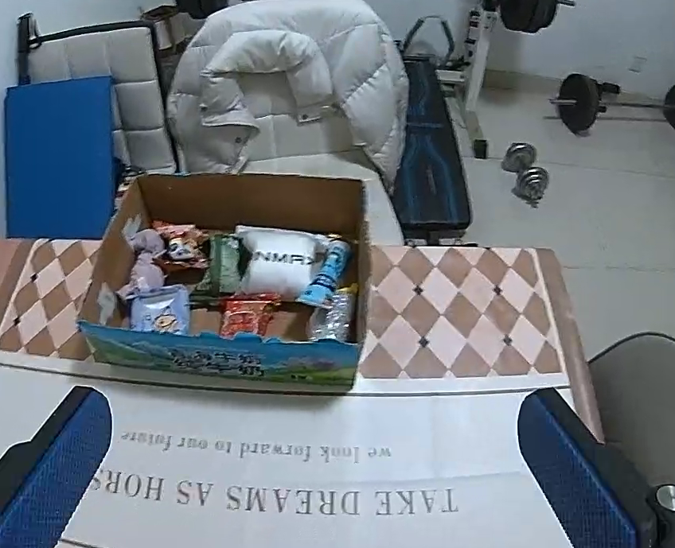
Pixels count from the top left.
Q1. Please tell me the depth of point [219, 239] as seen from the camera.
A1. About 65.5 cm.

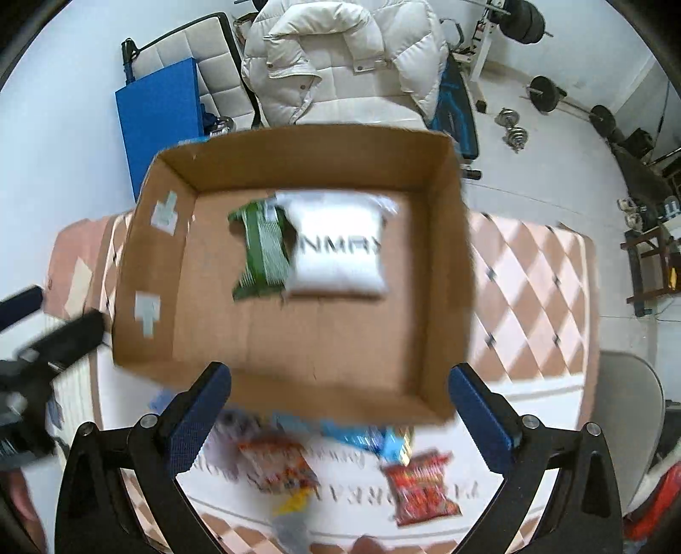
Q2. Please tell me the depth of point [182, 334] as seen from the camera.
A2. About 29.8 cm.

